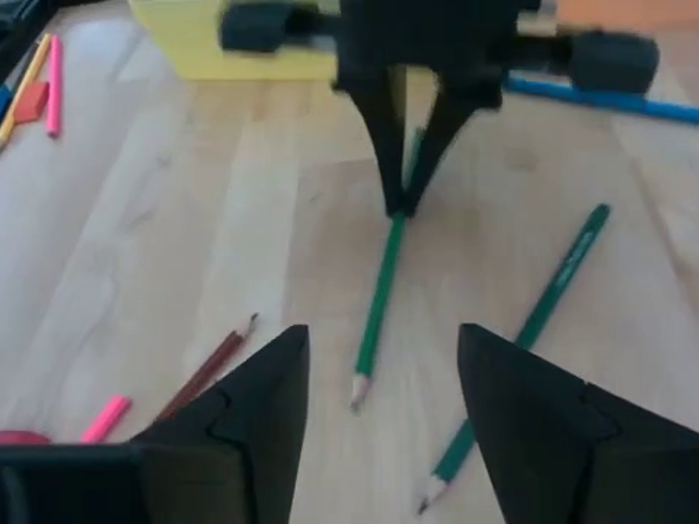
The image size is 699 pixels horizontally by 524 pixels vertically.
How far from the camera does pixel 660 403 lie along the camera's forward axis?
187 mm

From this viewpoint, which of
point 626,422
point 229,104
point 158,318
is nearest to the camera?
point 626,422

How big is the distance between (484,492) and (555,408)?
13.2 cm

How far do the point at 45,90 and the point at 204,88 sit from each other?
14.9 cm

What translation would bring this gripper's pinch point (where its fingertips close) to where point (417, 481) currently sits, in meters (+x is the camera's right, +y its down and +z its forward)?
(0.018, 0.066, 0.075)

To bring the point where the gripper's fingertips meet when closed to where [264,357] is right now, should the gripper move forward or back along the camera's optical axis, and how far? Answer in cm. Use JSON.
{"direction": "back", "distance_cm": 2.3}

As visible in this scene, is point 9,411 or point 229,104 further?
point 229,104

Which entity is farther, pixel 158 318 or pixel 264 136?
pixel 264 136

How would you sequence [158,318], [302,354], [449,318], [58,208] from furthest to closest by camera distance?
[58,208] → [158,318] → [449,318] → [302,354]

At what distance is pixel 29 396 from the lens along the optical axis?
0.233 m

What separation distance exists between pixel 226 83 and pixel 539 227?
0.855ft

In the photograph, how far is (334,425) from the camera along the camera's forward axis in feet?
0.661

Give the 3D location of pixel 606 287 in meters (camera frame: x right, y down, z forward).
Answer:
(0.119, 0.012, 0.219)

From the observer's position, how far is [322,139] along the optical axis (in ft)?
1.020

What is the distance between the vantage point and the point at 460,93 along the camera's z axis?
0.199 meters

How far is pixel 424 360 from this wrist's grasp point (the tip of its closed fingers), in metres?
0.109

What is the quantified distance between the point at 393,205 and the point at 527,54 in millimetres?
93

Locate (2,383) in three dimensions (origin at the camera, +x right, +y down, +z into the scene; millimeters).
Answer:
(-181, 63, 239)

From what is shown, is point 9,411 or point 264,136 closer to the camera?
point 9,411

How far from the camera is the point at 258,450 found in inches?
2.47

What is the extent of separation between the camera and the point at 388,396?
205mm

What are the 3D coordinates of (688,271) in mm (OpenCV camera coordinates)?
(156, 4, 217)

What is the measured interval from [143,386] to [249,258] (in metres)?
0.085

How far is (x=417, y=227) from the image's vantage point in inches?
10.08

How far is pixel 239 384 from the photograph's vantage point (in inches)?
2.90

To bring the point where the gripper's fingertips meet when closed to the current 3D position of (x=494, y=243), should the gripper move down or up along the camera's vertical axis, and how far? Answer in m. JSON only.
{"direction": "up", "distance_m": 0.029}

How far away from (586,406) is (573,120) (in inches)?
10.34
